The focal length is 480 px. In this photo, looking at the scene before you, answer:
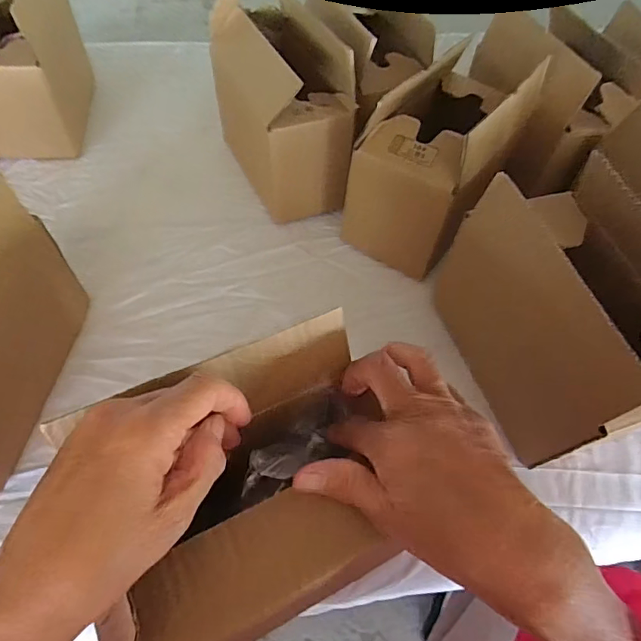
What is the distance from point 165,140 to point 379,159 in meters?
0.327

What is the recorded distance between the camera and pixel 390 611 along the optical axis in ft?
2.834

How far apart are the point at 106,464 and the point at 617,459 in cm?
40.1

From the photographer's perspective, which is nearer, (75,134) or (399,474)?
(399,474)

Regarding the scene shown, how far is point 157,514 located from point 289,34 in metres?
0.504

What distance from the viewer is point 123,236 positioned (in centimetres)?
50.5

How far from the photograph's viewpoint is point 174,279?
47.4cm

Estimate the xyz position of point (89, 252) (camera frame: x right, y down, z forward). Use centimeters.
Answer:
(-23.2, -6.8, 48.3)

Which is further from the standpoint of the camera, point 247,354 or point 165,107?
point 165,107

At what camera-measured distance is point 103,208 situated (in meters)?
0.530

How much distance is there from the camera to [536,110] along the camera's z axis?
0.465m

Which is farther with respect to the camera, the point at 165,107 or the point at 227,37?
the point at 165,107

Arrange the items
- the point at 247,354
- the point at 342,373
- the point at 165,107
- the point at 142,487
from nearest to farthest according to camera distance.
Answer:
the point at 142,487, the point at 247,354, the point at 342,373, the point at 165,107

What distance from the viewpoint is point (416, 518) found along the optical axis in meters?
0.220

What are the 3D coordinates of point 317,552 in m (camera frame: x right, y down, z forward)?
(-0.002, 0.117, 0.242)

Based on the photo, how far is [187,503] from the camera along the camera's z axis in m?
0.205

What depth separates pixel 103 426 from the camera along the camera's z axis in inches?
7.64

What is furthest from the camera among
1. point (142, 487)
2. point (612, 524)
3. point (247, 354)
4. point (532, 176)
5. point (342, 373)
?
point (532, 176)

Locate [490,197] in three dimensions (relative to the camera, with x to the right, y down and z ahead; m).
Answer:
(0.118, -0.085, 0.332)

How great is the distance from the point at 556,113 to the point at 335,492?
0.407m

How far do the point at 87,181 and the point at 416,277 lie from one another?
39.3 cm

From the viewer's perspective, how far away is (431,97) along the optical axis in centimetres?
47.8

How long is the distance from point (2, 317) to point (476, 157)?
14.53 inches
